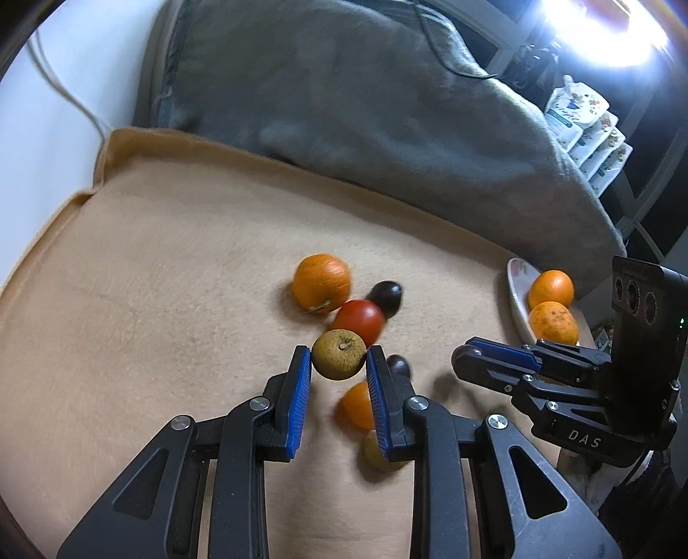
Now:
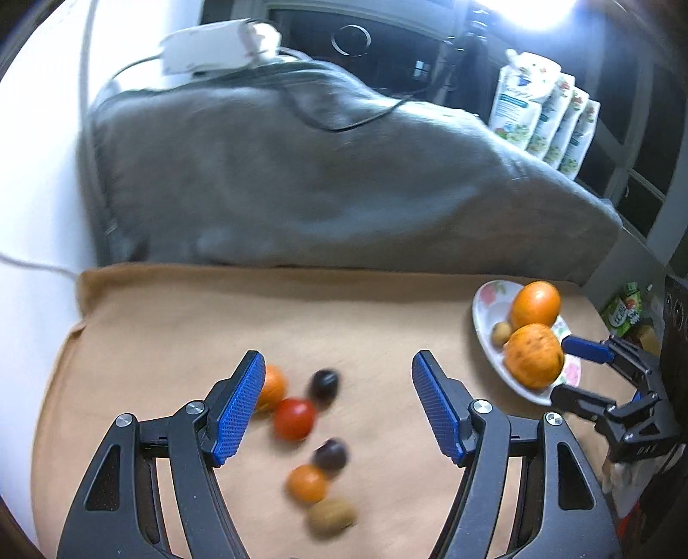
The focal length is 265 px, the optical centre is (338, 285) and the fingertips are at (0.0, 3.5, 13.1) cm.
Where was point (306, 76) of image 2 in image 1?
[430, 21]
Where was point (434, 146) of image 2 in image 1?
[510, 120]
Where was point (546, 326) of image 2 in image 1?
[564, 307]
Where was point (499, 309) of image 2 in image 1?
[521, 285]
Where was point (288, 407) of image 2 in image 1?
[356, 308]
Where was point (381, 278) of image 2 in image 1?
[431, 221]
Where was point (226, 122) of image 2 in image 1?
[344, 27]
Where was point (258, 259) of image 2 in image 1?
[325, 163]
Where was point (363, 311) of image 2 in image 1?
[414, 245]
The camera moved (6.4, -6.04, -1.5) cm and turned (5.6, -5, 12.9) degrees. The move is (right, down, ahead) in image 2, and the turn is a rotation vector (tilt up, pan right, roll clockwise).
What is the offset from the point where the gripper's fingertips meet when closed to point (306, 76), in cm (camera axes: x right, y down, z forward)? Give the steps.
Same point in image 1: (430, 21)
Lens distortion: too large to triangulate
Depth by eye ~ 15.8 cm
Right of the camera ~ -2.5 cm
Down from the camera ~ -16.3 cm
From the fingertips = (right, down, depth) - fingertips = (-2.5, -16.3, 15.8) - (0.0, 3.5, 13.1) = (-2.5, -19.8, 2.7) cm
Between the fingers? no
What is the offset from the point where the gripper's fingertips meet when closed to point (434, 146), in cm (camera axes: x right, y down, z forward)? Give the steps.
Same point in image 1: (510, 120)
Lens distortion: too large to triangulate
Depth by eye ~ 20.5 cm
Right of the camera ~ 8.7 cm
Down from the camera ~ -12.6 cm
From the fingertips = (right, down, depth) - fingertips = (8.7, -12.6, 20.5) - (0.0, 3.5, 13.1) = (8.7, -16.1, 7.4) cm
Between the fingers? no
